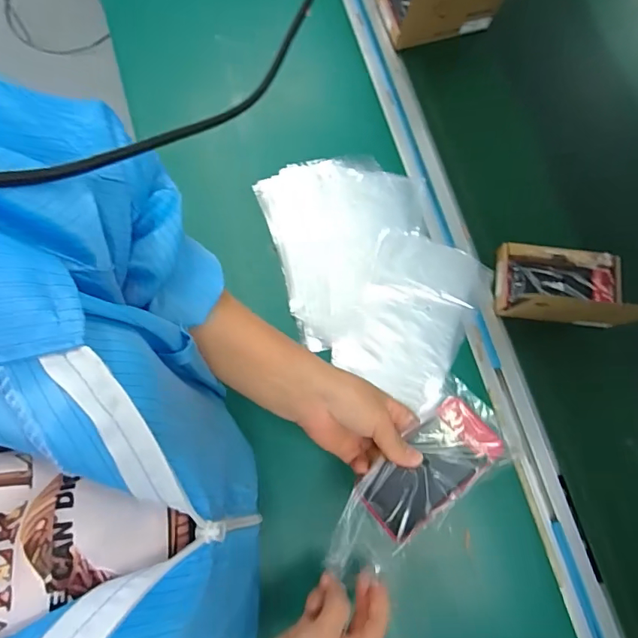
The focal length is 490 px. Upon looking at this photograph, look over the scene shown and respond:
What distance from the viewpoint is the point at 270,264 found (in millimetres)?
741

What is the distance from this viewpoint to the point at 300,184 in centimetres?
59.3

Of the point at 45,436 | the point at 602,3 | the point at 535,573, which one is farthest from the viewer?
the point at 602,3

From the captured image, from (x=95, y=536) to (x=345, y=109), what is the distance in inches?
24.65

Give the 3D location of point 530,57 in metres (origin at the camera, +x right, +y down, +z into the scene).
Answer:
(0.294, -0.361, 0.693)

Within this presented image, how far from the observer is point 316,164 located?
0.591 meters

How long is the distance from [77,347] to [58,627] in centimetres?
9.5

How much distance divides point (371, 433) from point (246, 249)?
44.1 centimetres

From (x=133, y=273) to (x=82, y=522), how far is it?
17.0 centimetres

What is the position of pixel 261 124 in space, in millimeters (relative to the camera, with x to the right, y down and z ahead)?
(-79, -270, 709)

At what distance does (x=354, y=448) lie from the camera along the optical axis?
414mm

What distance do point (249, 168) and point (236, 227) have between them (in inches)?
3.35

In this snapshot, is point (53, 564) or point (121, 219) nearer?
point (53, 564)

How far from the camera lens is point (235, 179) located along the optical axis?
2.385 feet

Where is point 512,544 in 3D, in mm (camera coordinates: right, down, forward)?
(206, 239, 490)

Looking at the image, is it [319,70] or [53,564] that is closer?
[53,564]

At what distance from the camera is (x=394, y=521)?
0.382 meters

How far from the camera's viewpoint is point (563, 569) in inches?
18.42

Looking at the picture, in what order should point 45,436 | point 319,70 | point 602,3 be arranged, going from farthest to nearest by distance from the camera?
point 602,3 > point 319,70 > point 45,436

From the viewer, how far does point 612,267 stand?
54.6 centimetres

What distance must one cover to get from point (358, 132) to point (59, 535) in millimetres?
627

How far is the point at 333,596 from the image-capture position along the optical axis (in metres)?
0.369

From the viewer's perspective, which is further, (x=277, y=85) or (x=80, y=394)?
(x=277, y=85)
